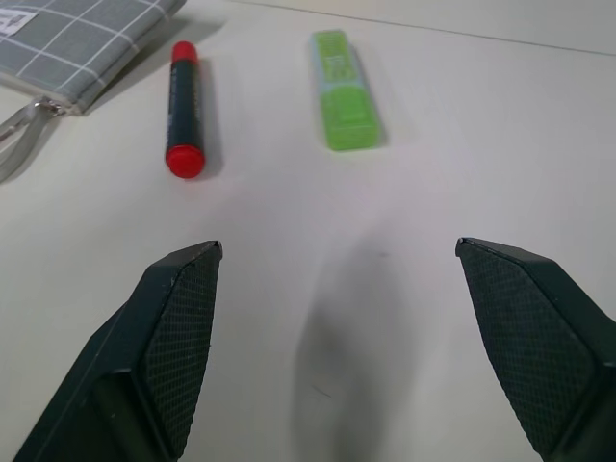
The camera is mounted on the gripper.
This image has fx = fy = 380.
Prompt: Using depth, how far is the marker seen at (185, 108) from the spot at (274, 447)? Use a full sentence.
Response: Between the marker seen at (185, 108) and the spot at (274, 447), the distance is 6.4 in.

Prompt: Give me the range from the camera to the marker seen at (185, 108). Use a full sentence.
Response: Judging by eye, the marker seen at (185, 108) is 7.8 in from the camera.

Prompt: how far away is the spot at (153, 308) from the spot at (257, 146)
Reply in plain English.
Response: Straight-line distance, the spot at (257, 146) to the spot at (153, 308): 6.0 in.

Prompt: i need the depth for the spot at (364, 136)
Use a full sentence.
Response: From the viewpoint of this photo, the spot at (364, 136) is 7.5 in away.

Prompt: Which is more close to camera, the spot at (393, 352) or the spot at (257, 146)? Use a full sentence.
Response: Depth-wise, of the spot at (393, 352) and the spot at (257, 146), the nearer is the spot at (393, 352).

